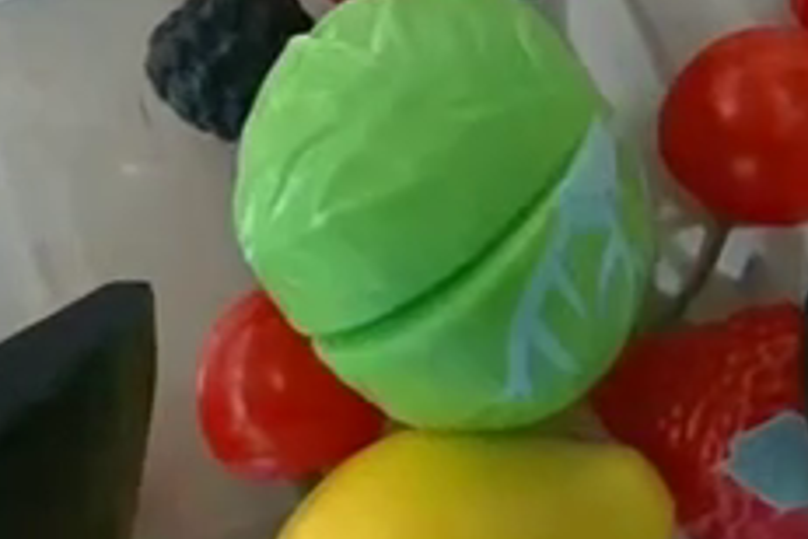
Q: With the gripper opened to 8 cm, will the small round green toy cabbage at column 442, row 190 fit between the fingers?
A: yep
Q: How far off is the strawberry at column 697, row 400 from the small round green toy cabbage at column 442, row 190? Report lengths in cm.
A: 4.2 cm
